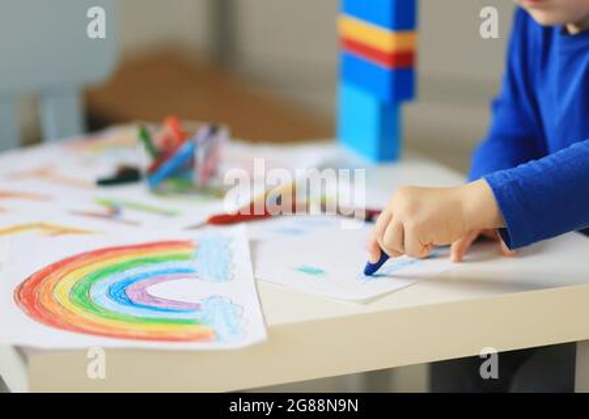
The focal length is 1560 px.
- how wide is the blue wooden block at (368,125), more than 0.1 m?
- nope
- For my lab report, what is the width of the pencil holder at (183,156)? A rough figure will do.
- about 0.1 m
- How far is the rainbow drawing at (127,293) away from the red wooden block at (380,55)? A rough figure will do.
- about 0.5 m
